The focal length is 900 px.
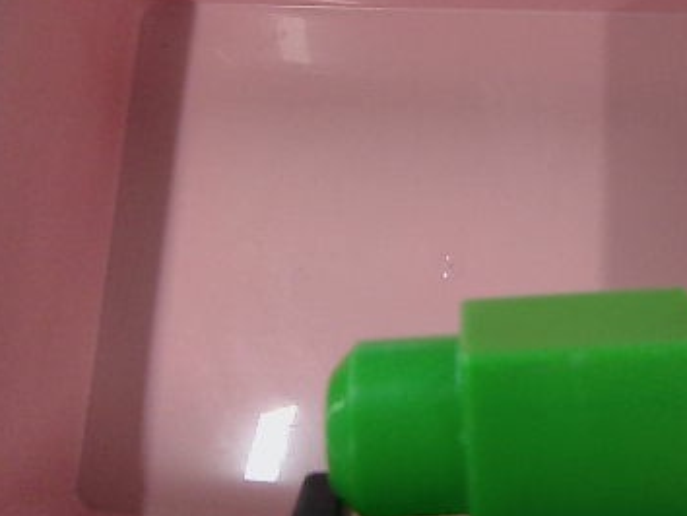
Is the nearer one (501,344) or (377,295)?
(501,344)

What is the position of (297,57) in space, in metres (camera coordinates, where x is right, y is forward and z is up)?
(-0.020, 0.391, 0.087)

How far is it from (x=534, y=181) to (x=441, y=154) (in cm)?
4.0

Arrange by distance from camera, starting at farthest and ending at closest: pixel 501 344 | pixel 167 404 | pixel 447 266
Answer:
pixel 167 404, pixel 447 266, pixel 501 344

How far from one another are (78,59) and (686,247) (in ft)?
0.834

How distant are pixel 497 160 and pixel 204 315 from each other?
0.454 feet

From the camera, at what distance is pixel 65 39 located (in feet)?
1.203

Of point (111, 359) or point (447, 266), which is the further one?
point (111, 359)

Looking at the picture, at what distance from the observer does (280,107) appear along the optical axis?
39.1 cm

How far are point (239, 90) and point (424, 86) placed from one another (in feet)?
0.266

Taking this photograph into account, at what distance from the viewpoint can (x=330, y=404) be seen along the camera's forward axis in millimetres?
148

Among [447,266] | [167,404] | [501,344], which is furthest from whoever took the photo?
[167,404]

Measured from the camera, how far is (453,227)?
366 mm

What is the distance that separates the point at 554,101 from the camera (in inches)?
14.16

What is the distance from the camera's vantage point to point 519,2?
0.361 metres

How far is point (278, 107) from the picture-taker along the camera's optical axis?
39.1cm

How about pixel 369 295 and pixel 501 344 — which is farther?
pixel 369 295

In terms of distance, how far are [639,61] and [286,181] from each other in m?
0.155

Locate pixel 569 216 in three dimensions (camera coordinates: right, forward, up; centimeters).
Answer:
(9.0, 35.4, 1.6)

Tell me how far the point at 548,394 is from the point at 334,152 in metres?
0.266

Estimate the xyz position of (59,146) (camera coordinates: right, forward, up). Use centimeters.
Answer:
(-11.1, 36.8, 4.4)

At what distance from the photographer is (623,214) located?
34.9 cm

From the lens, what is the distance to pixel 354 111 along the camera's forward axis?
0.382 metres
